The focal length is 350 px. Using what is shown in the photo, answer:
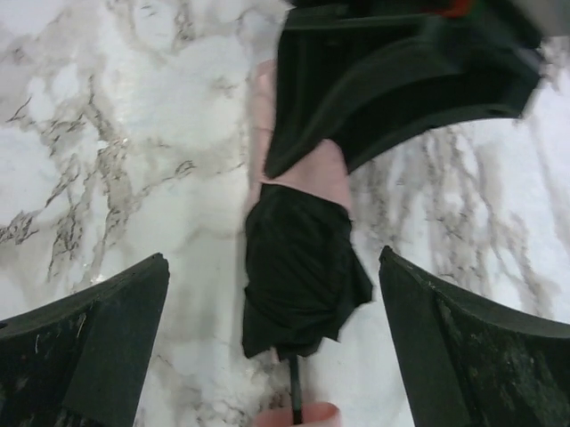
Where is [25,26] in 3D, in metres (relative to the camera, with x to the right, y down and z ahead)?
(-0.158, -0.114, 0.209)

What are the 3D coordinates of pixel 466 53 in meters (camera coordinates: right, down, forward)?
(0.060, -0.055, 0.117)

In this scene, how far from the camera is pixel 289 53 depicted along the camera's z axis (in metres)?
0.181

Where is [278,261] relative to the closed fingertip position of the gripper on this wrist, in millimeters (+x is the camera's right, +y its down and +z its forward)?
(1, 4, 33)

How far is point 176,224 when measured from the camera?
21.7cm

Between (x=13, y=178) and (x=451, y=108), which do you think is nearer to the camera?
(x=451, y=108)

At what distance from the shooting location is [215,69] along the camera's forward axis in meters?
0.232

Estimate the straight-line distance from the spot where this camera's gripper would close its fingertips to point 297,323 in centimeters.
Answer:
4.3

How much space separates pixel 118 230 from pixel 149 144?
0.057 m

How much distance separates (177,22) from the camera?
0.753 feet

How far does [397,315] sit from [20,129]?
0.228 m

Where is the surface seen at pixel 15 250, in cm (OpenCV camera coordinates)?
(-15.4, 2.0, 19.6)

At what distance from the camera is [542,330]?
6.7 cm

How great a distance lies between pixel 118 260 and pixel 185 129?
3.57 inches

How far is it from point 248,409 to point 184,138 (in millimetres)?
175

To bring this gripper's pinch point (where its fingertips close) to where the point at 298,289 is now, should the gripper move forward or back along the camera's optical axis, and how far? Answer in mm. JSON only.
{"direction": "forward", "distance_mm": 29}

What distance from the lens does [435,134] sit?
10.43 inches

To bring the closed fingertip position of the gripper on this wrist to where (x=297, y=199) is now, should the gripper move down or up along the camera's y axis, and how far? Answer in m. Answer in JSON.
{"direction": "up", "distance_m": 0.028}

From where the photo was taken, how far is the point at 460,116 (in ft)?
0.503

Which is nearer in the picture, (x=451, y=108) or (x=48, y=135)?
(x=451, y=108)

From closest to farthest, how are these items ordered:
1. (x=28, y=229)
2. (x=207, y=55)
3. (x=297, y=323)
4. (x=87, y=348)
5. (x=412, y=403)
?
(x=87, y=348)
(x=412, y=403)
(x=297, y=323)
(x=28, y=229)
(x=207, y=55)

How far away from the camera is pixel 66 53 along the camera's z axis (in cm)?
21.2

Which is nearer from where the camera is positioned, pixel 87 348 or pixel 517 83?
pixel 87 348

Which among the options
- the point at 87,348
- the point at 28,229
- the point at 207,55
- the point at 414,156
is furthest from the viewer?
the point at 414,156

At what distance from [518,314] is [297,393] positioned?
15.4cm

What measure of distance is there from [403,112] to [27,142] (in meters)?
0.212

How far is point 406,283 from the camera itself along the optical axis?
0.385ft
